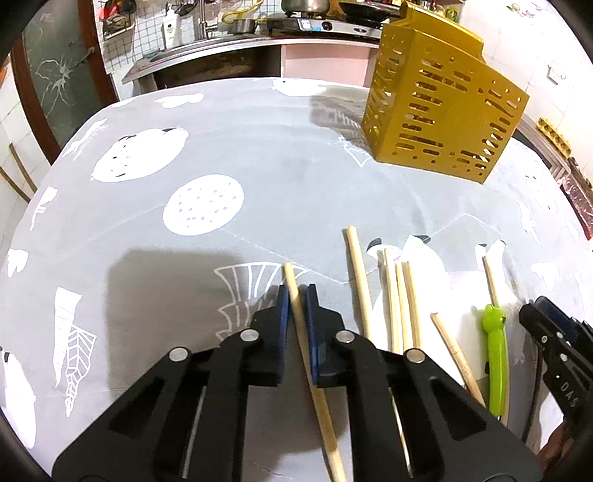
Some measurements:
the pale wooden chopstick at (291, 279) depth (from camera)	12.8 cm
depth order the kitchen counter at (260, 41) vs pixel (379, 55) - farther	the kitchen counter at (260, 41)
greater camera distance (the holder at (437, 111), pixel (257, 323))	the holder at (437, 111)
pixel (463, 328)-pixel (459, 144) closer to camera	pixel (463, 328)
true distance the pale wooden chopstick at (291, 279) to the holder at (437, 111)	18.1 cm
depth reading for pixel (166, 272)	12.6 cm
